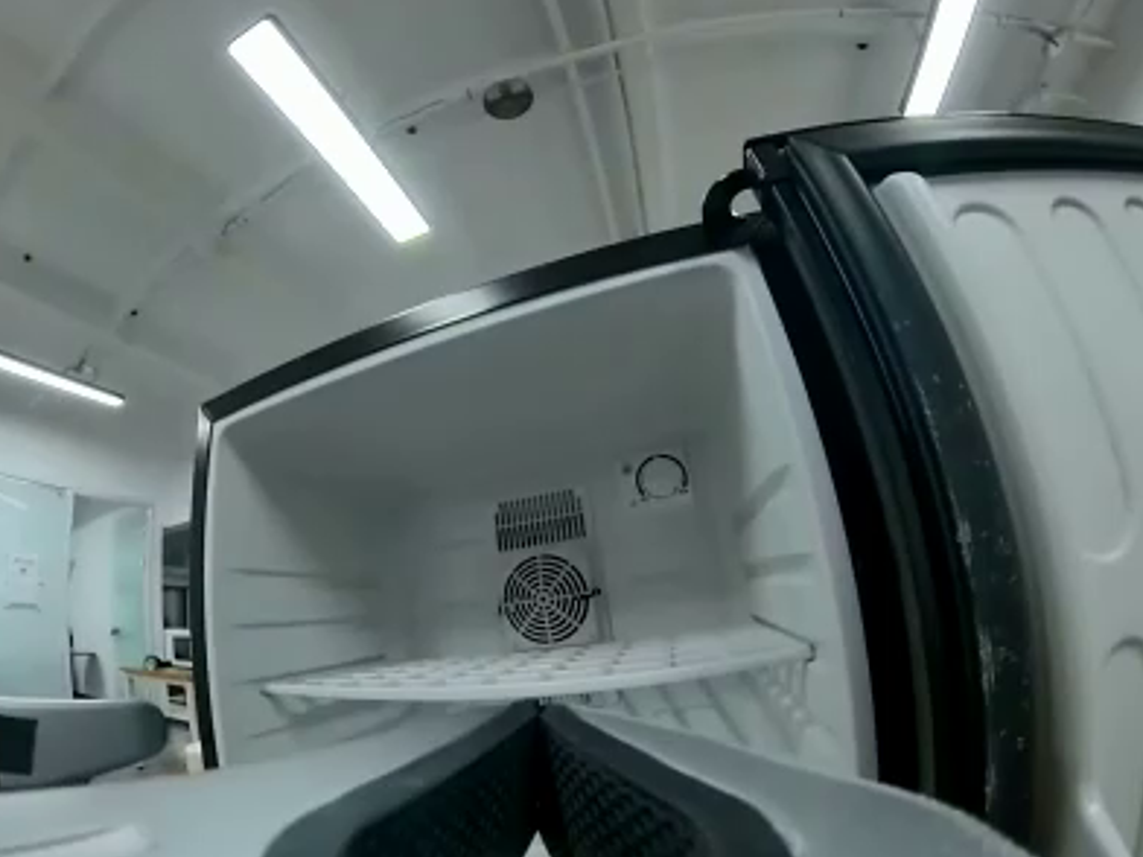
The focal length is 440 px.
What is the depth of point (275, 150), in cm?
153.8
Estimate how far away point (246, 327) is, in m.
2.572
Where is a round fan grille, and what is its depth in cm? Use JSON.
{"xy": [549, 599], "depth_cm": 39.0}
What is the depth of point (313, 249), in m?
2.139
